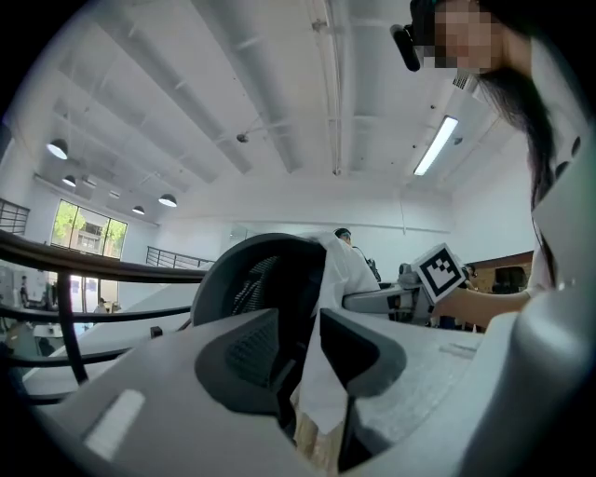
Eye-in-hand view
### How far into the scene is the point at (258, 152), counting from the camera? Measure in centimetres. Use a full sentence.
The point at (258, 152) lies at roughly 300.7 centimetres from the camera.

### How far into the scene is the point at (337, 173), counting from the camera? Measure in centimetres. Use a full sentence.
The point at (337, 173) lies at roughly 302.2 centimetres from the camera.

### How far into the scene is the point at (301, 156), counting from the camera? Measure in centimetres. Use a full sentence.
The point at (301, 156) lies at roughly 297.3 centimetres from the camera.

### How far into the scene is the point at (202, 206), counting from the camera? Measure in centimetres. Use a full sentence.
The point at (202, 206) lies at roughly 411.8 centimetres from the camera.

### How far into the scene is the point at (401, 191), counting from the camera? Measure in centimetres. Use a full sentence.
The point at (401, 191) lies at roughly 265.5 centimetres from the camera.

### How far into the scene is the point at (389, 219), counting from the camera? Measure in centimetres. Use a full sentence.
The point at (389, 219) lies at roughly 263.6 centimetres from the camera.

